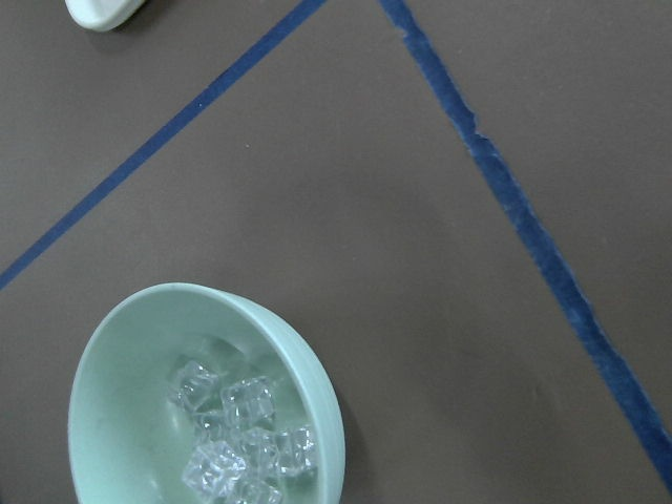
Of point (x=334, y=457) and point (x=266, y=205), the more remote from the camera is point (x=266, y=205).
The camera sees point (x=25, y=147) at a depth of 34cm.
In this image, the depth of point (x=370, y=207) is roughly 22cm.
